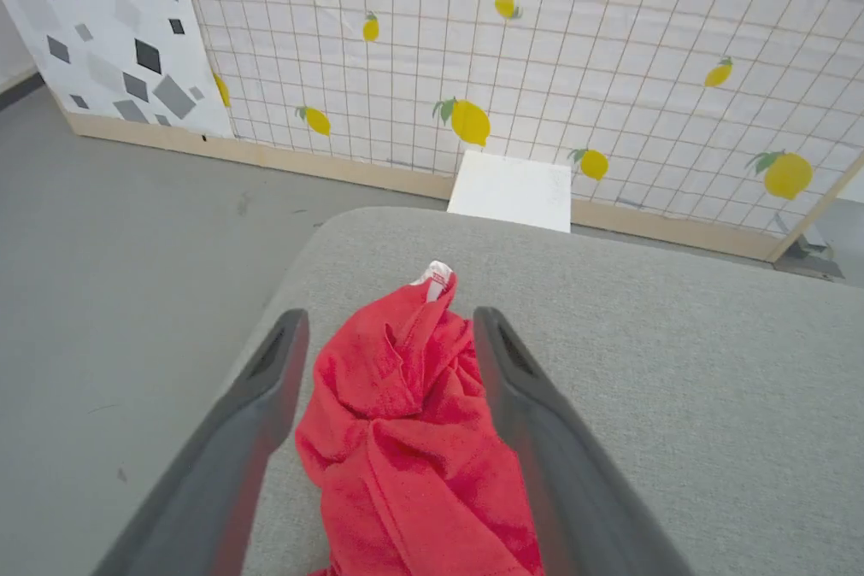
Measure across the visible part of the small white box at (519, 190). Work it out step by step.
True span ≈ 21.7 cm
Edge pixels: (456, 179), (571, 200)
Apparent span = √((571 - 456)² + (200 - 179)²) = 117 px
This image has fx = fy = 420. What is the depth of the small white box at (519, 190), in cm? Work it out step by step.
Depth = focal length × true span / apparent span = 420 × 21.7 / 117 = 77.9 cm
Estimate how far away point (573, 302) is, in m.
0.35
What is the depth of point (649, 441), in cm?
26.9
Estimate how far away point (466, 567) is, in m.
0.18
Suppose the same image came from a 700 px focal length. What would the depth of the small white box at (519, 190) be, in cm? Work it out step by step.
Depth = focal length × true span / apparent span = 700 × 21.7 / 117 = 129.8 cm
